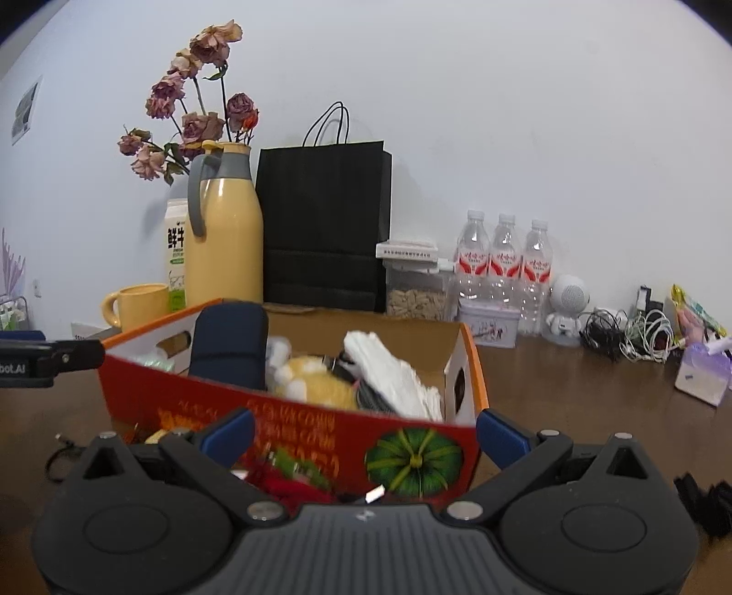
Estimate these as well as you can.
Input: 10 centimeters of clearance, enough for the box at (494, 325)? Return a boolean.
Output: True
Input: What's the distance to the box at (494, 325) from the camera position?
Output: 20.7 inches, roughly.
